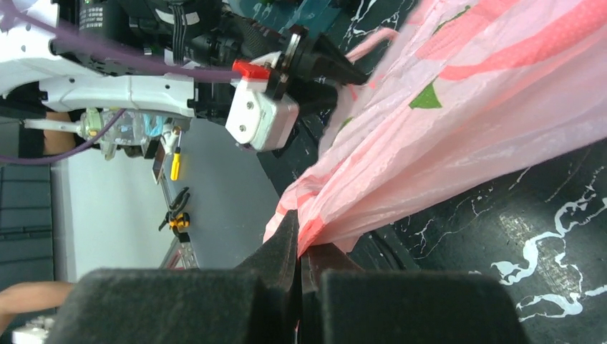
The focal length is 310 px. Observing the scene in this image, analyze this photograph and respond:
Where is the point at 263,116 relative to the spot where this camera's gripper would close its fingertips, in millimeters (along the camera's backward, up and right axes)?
(-72, 61, -27)

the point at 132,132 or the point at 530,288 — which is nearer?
the point at 530,288

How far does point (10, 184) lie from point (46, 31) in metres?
3.00

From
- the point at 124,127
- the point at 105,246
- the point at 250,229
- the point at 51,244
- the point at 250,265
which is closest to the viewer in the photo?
the point at 250,265

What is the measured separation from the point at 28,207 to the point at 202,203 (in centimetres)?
254.7

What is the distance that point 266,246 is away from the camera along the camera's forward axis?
98 millimetres

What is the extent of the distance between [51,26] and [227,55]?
151mm

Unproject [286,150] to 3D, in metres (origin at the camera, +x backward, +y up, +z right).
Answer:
(-0.539, 0.043, -0.030)

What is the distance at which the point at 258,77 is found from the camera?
8.68 inches

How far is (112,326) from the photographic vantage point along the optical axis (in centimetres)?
3.1

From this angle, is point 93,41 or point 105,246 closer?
point 93,41

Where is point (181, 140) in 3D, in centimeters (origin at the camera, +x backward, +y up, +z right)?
(-89.2, 9.9, -35.3)

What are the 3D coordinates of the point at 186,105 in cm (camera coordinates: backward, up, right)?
(-45.7, 10.2, -17.4)

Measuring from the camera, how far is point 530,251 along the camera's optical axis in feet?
0.92

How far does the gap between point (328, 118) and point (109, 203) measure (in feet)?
8.03

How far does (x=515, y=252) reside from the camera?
288 mm

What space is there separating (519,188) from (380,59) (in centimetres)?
22.1

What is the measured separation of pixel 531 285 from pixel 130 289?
1.130 feet

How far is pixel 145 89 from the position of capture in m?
0.44

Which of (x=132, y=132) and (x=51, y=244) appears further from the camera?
(x=51, y=244)

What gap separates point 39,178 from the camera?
2528 millimetres

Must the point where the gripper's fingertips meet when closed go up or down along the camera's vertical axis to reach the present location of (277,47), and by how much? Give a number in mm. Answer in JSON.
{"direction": "up", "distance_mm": 133}

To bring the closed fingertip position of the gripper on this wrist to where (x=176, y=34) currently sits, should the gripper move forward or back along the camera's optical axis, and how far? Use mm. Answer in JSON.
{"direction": "forward", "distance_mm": 105}

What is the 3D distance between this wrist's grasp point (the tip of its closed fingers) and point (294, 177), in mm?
371

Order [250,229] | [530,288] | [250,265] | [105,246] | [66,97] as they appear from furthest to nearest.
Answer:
[105,246] > [250,229] > [66,97] > [530,288] > [250,265]

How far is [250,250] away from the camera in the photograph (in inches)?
24.21

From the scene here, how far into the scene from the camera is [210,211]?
0.75 metres
